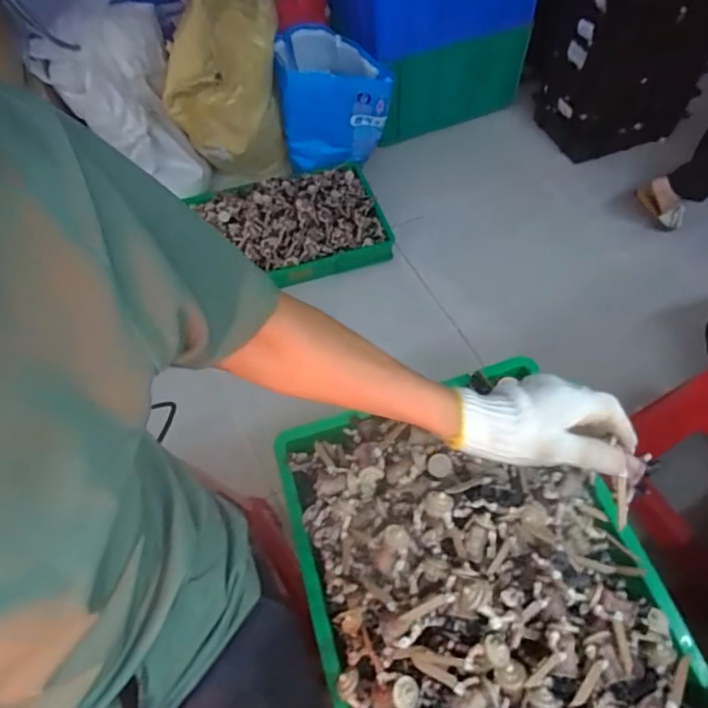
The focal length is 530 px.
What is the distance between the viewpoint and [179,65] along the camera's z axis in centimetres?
130.0

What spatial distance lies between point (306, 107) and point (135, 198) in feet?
4.369

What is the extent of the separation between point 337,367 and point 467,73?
1.493 m

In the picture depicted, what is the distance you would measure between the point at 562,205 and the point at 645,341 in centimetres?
52.4

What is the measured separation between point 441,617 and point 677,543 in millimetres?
666

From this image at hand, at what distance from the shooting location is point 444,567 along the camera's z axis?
0.522 m

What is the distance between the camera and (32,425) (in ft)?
0.836

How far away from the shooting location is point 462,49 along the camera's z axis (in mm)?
1541

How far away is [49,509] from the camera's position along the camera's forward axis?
27.9cm

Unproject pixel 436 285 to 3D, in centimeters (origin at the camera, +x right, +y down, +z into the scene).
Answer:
(23.9, -19.5, 149.8)

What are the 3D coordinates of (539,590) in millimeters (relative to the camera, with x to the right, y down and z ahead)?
(185, 235, 506)

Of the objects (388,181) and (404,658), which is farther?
(388,181)

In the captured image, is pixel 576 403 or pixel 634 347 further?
pixel 634 347

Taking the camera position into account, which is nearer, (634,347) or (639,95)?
(634,347)

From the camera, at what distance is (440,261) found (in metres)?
1.521

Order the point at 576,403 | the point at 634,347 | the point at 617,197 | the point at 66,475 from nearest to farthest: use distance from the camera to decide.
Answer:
the point at 66,475
the point at 576,403
the point at 634,347
the point at 617,197

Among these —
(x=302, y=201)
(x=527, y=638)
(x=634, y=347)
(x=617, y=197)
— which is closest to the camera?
(x=527, y=638)

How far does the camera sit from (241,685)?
465mm

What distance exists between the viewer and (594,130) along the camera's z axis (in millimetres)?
1602

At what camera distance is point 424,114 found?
1711 mm

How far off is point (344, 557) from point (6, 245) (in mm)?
471

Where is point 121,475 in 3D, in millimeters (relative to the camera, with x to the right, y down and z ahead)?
(-134, 71, 321)

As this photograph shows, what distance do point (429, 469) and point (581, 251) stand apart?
1.142 m
